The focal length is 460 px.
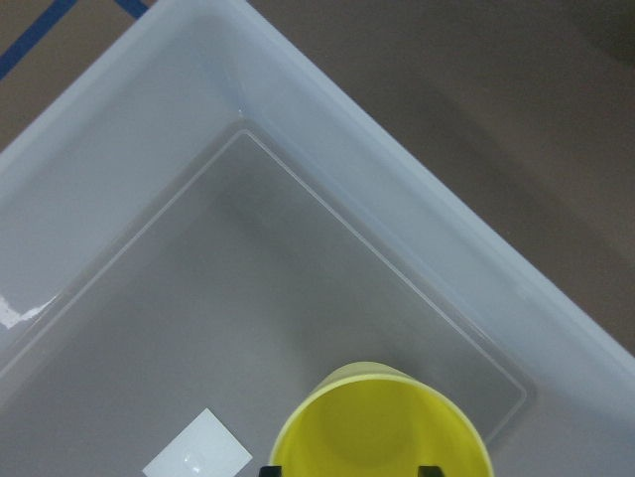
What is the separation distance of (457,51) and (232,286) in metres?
0.181

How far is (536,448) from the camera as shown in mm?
238

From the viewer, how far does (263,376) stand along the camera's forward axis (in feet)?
0.786

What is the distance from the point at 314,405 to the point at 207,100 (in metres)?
0.171

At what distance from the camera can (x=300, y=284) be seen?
0.245 m

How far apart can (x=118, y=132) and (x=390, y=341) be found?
184 millimetres

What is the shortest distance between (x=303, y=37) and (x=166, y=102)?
84mm

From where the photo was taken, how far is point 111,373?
23.8 cm

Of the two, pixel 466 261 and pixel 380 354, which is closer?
pixel 466 261

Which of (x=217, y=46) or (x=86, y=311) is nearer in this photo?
(x=217, y=46)

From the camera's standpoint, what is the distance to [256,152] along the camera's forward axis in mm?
251

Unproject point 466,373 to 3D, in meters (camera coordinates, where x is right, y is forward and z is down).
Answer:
(0.078, 0.243, 0.069)

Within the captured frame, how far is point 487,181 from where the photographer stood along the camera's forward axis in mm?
253

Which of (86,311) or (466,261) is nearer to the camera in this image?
(466,261)

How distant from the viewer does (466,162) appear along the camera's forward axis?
9.99 inches

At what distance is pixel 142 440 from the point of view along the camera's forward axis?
0.235m

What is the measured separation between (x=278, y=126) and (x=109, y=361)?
0.489 ft

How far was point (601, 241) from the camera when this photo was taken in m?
0.251

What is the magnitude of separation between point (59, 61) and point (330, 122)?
0.172 metres

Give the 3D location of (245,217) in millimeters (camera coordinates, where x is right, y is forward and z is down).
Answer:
(-39, 248, -13)

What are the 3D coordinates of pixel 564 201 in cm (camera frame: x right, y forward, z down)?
(13.5, 25.3, -2.2)
